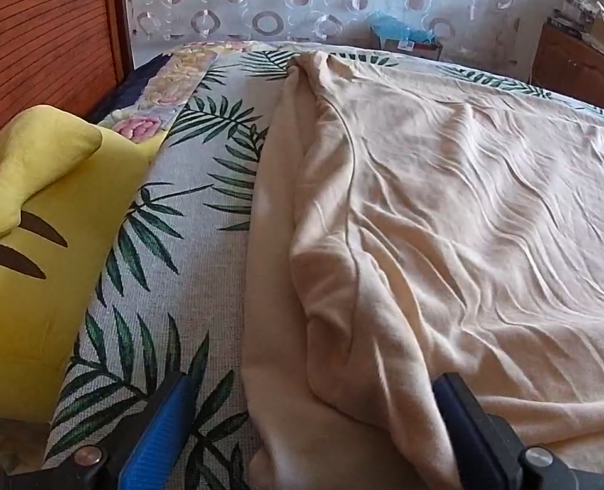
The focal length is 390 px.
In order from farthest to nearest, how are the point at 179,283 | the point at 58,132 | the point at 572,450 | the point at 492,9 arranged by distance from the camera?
the point at 492,9, the point at 58,132, the point at 179,283, the point at 572,450

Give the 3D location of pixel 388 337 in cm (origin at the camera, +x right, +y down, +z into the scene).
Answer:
(2.4, 2.5, 10.2)

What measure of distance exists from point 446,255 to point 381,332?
0.055m

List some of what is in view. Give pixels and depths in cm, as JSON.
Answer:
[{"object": "palm-leaf bedsheet", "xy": [171, 300], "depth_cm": 14.2}, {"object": "yellow plush pillow", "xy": [10, 288], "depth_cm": 24.7}, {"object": "large beige T-shirt", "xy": [511, 248], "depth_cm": 15.6}]

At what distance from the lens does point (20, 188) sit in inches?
11.66

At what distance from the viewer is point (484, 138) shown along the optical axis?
227mm

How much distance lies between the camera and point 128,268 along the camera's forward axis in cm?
15.1

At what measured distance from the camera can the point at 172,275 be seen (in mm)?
151

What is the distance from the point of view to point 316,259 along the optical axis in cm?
12.9

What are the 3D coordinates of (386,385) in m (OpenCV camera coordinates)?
(0.022, 0.036, 0.094)

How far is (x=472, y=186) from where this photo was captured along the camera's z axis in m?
0.181

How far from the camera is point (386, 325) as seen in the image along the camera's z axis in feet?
0.344

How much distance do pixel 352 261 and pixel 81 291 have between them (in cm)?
27.9

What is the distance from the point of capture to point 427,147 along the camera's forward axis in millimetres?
202

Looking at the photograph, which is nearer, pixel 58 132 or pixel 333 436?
pixel 333 436

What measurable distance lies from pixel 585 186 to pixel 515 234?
109 millimetres

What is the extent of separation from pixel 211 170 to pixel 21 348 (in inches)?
8.14

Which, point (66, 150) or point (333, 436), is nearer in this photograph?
point (333, 436)
